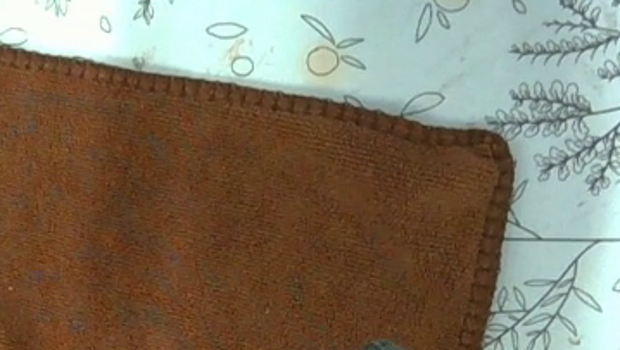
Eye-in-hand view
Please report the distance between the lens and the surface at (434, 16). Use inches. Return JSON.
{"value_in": 8.5}
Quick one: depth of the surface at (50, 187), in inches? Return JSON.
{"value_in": 8.7}
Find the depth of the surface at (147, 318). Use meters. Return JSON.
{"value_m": 0.218}
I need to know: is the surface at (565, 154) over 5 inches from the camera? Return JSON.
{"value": true}
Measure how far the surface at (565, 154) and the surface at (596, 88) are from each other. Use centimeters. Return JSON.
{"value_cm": 1.8}
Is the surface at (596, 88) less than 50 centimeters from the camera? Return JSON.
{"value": true}
